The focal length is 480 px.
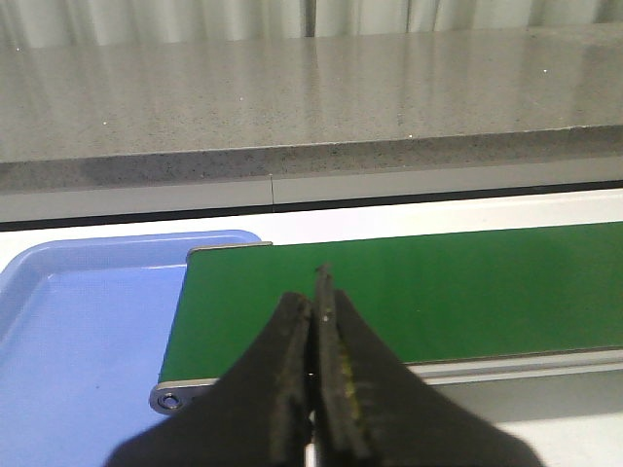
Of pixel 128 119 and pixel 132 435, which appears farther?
pixel 128 119

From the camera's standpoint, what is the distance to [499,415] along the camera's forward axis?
36.8 centimetres

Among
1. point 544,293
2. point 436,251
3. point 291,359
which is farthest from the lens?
point 436,251

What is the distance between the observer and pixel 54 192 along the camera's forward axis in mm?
586

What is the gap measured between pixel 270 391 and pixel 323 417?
0.50 inches

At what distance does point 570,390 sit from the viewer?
1.260 feet

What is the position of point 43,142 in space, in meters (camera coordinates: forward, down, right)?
(0.604, -0.087, -0.338)

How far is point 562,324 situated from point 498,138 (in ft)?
0.99

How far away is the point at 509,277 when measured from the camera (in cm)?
39.3

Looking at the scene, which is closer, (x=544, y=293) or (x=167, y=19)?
(x=544, y=293)

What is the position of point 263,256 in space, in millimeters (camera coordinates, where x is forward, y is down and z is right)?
(430, 40, -44)

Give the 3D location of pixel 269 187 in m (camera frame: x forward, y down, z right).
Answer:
(0.612, -0.032, -0.055)

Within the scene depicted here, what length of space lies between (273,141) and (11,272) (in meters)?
0.31

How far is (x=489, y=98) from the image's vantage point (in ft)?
2.30

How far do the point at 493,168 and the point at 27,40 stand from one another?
103.4 centimetres

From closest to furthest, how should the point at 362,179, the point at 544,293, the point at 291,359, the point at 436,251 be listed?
the point at 291,359, the point at 544,293, the point at 436,251, the point at 362,179

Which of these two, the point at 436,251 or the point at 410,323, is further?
the point at 436,251

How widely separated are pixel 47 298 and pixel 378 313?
0.34m

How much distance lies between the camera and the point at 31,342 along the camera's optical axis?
1.427ft

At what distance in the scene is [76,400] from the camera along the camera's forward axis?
0.38 meters

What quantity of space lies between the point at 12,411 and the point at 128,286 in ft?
0.51

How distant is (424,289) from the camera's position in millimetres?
384

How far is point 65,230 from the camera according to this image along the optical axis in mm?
600
